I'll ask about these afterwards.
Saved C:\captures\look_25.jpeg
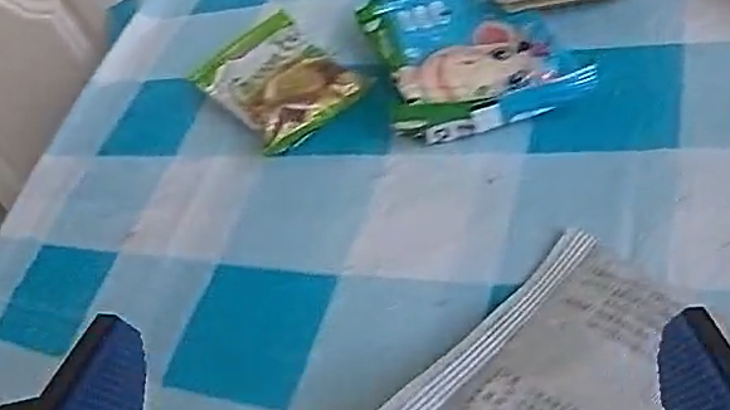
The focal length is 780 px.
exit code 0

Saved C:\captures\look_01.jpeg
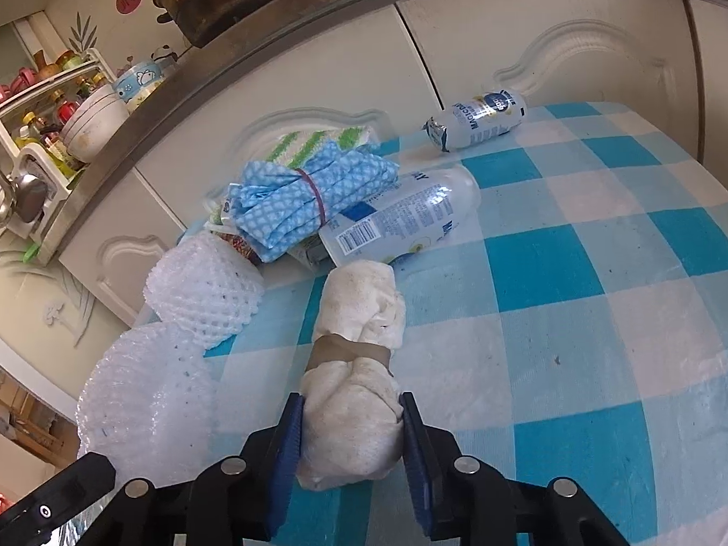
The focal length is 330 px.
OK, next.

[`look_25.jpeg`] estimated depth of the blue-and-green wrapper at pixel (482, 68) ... 30.0 centimeters
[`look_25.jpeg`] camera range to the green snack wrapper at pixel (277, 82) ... 33.0 centimeters
